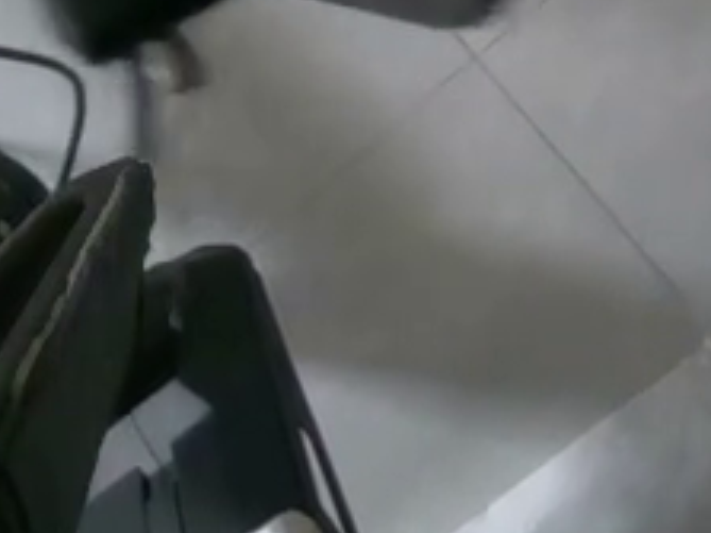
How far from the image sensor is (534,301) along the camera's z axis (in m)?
0.815

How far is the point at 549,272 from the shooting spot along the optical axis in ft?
2.619

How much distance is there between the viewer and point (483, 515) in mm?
975

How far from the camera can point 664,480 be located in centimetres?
87.7

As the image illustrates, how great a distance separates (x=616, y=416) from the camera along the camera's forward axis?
36.35 inches

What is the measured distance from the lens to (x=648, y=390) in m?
0.908

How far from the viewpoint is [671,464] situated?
877 millimetres

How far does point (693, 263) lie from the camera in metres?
0.809
